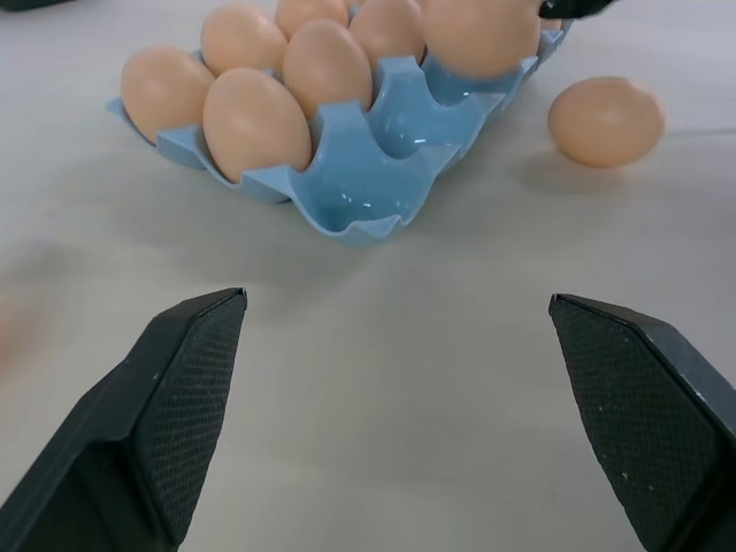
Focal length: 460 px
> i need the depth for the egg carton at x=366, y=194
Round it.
Roughly 19 cm.
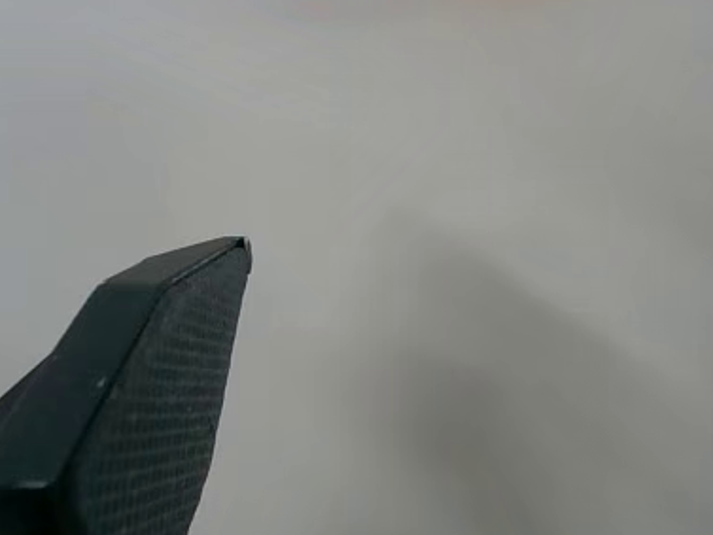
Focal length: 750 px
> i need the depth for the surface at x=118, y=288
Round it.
Roughly 8 cm.
